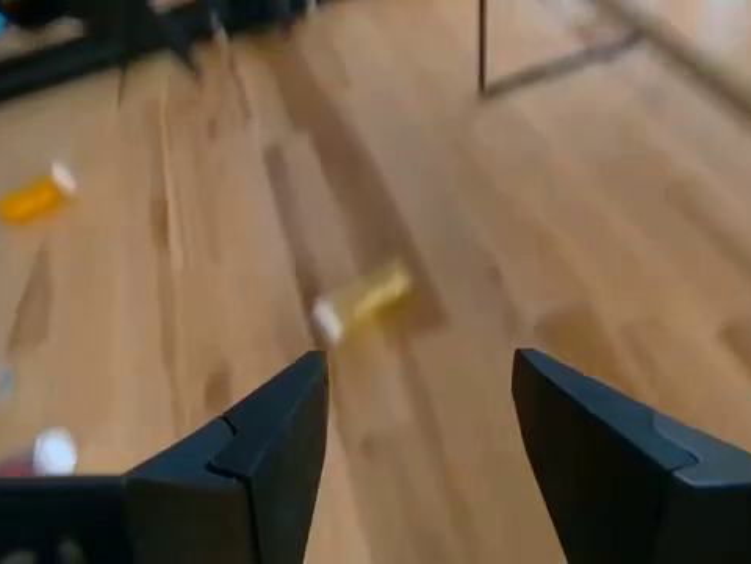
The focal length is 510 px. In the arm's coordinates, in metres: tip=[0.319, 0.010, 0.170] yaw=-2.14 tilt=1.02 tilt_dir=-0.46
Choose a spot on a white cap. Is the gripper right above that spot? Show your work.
White cap: pixel (55, 455)
Going straight down, the gripper lands at: (464, 538)
Offset right in the image ≈ -0.228 m
Offset up in the image ≈ 0.045 m
Image right, in the arm's axes = (cos(yaw), sin(yaw)) = (cos(-2.14), sin(-2.14)) = (-0.539, -0.842)
Image up, in the arm's axes = (-sin(yaw), cos(yaw)) = (0.842, -0.539)
Move = offset right × image right + offset up × image up = -0.228 × (-0.539, -0.842) + 0.045 × (0.842, -0.539) = (0.161, 0.168) m
Target = tip + move = (0.319, 0.010) + (0.161, 0.168) = (0.480, 0.178) m
Length of the move = √(0.161² + 0.168²) = 0.233 m
Lined up (within 0.02 m)? 0.233 ≥ 0.02, so no
